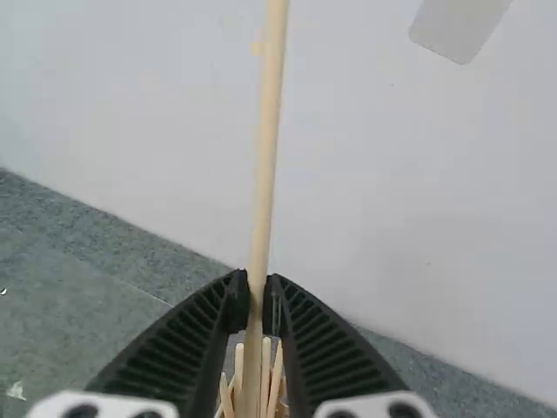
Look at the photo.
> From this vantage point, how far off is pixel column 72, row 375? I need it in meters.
0.374 meters
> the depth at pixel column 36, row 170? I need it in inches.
21.3 inches
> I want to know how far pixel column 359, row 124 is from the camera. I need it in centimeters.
38.1 centimeters
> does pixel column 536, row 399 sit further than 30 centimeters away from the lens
yes
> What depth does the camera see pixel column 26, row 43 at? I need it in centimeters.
43.7 centimeters
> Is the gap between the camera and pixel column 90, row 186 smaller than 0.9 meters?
yes
